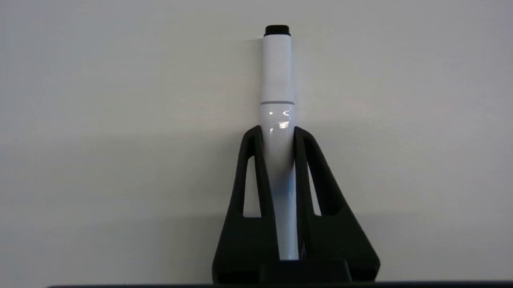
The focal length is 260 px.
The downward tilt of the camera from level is 87°.
